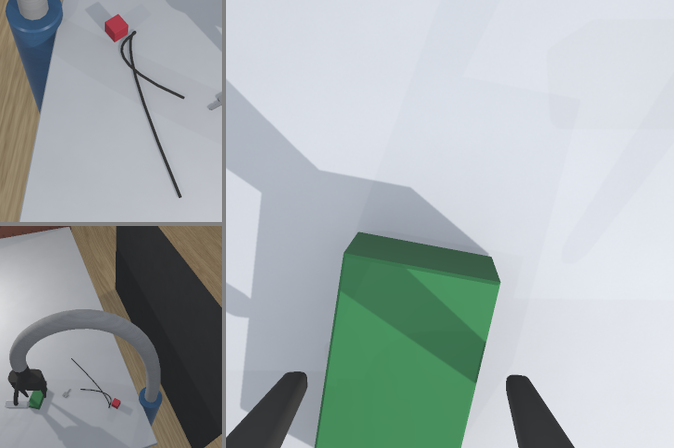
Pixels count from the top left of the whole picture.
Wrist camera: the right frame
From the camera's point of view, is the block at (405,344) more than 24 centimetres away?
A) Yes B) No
B) No
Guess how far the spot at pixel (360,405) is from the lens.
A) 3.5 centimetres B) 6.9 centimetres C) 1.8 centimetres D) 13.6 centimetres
D) 13.6 centimetres
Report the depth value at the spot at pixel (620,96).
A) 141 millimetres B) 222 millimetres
A) 141 millimetres
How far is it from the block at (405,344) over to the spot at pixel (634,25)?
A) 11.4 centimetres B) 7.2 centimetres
A) 11.4 centimetres
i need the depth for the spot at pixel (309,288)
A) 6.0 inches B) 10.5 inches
A) 6.0 inches
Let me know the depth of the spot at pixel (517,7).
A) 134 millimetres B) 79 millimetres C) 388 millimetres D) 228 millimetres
A) 134 millimetres
